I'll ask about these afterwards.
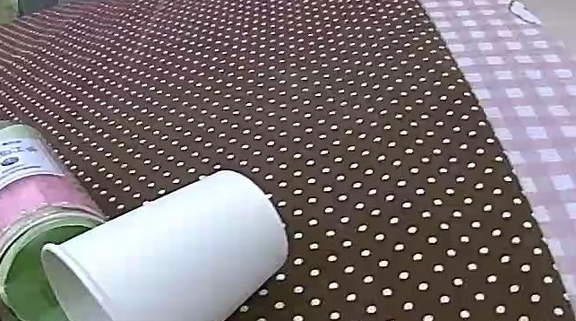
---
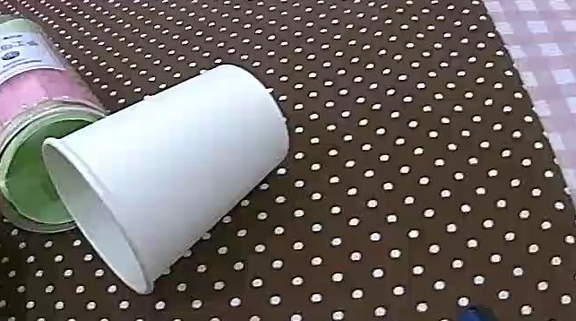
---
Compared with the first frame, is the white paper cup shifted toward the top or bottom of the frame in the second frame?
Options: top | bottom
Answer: top
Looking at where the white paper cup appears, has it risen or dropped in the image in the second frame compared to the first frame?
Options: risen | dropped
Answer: risen
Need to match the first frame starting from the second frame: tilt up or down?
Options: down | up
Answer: up
